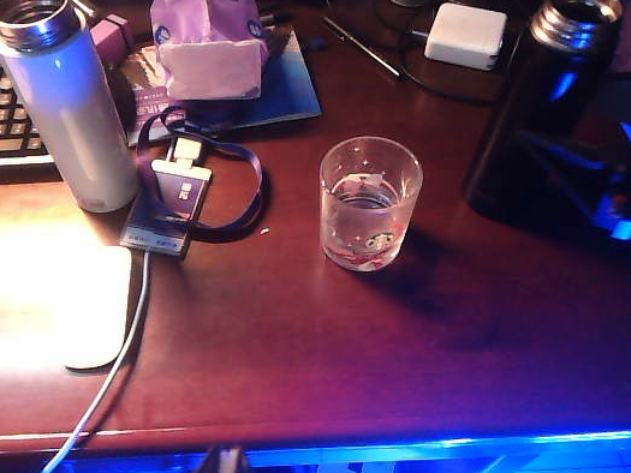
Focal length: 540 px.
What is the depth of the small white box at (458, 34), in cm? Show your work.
True size ~ 7.7 cm
Edge pixels: (431, 28), (500, 43)
Size in pixels = sqrt((500 - 431)**2 + (43 - 28)**2) = 71 px
Depth = focal length * true size / size in pixels = 540 * 7.7 / 71 = 58.6 cm
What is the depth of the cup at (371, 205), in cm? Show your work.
True size ~ 11.3 cm
Edge pixels: (371, 137), (371, 270)
Size in pixels = 270 - 137 = 133 px
Depth = focal length * true size / size in pixels = 540 * 11.3 / 133 = 45.9 cm
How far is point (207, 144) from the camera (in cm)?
55.9
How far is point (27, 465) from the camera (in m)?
0.405
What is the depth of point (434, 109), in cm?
59.0
